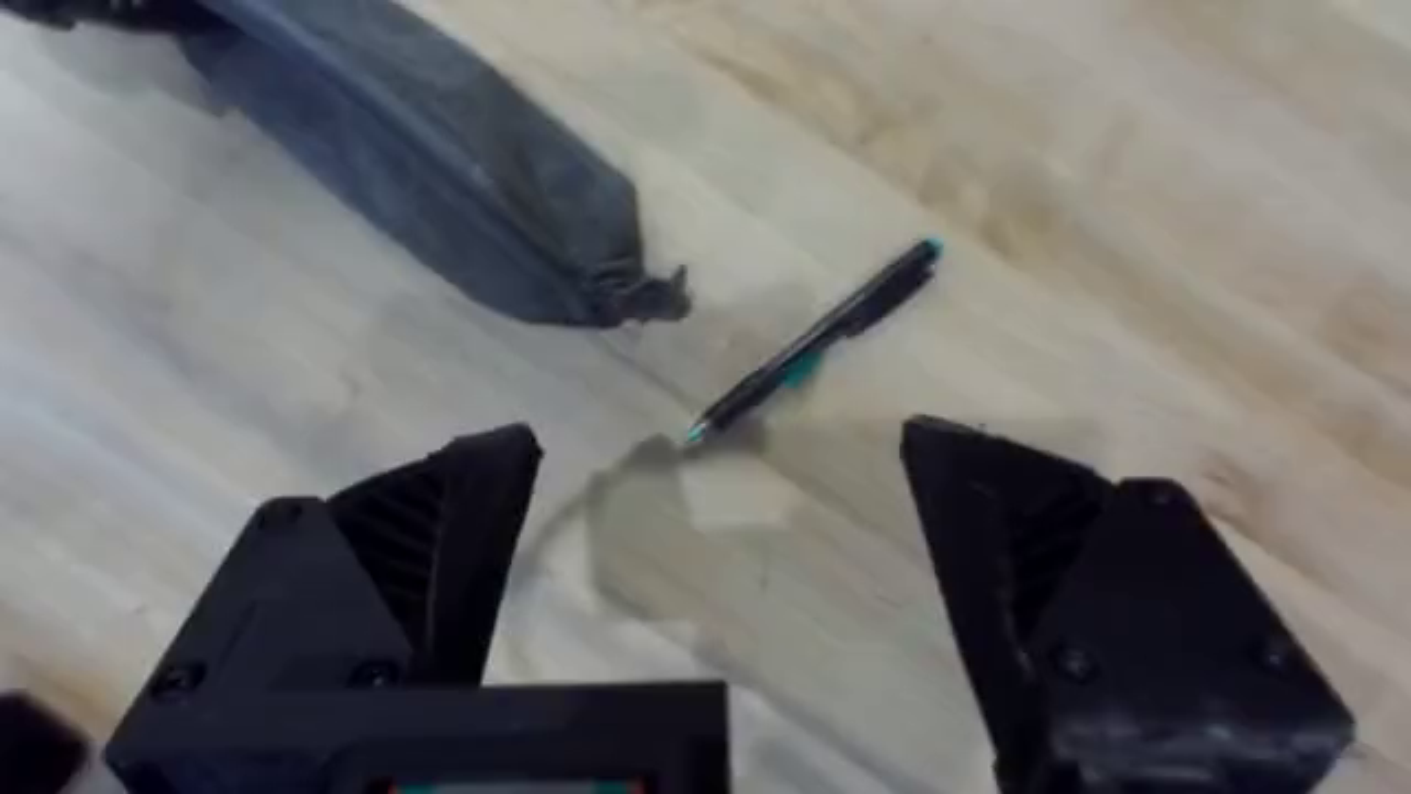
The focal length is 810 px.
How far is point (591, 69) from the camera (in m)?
0.366
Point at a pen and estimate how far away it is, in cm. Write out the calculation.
Pixel: (814, 349)
Edge pixels: (690, 444), (942, 247)
Span in pixels = √((942 - 690)² + (444 - 247)²) = 320 px
True span ≈ 14.0 cm
Depth = focal length · true span / span in pixels = 810 · 14.0 / 320 = 35.4 cm
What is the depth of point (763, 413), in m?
0.359
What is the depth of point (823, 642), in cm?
35.5
